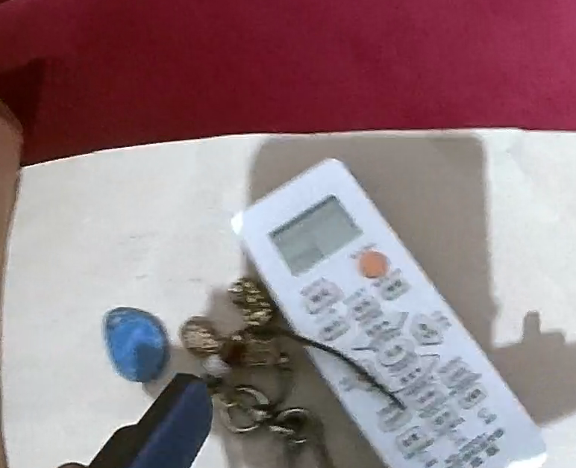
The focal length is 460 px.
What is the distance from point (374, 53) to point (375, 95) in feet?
0.087

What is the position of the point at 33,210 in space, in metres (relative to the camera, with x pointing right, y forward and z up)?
(-0.133, 0.210, 0.012)

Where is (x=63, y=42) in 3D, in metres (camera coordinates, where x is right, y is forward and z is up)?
(-0.152, 0.253, 0.119)

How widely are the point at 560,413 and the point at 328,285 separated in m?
0.100

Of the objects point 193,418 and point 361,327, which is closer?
point 193,418

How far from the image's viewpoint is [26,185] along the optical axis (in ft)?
0.709

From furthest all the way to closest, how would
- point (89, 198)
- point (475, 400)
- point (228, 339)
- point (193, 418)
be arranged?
point (89, 198) > point (228, 339) > point (475, 400) > point (193, 418)

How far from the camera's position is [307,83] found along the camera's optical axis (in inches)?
8.03

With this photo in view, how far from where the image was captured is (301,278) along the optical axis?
0.520 feet

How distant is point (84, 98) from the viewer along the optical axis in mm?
229

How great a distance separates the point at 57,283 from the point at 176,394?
127 millimetres

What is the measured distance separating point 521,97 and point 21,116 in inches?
10.78

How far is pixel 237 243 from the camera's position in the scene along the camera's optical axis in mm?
182

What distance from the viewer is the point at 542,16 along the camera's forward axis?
19.9cm

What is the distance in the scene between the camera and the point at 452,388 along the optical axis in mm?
133

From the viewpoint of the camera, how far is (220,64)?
218mm

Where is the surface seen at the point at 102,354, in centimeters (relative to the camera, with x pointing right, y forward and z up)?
(-8.2, 18.2, -5.0)

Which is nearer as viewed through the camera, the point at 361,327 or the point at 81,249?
the point at 361,327

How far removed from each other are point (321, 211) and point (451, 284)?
0.182 ft

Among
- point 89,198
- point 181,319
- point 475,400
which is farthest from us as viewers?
point 89,198

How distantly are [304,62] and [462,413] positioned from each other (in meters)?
0.167

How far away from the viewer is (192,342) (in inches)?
6.83

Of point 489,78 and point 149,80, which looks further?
point 149,80
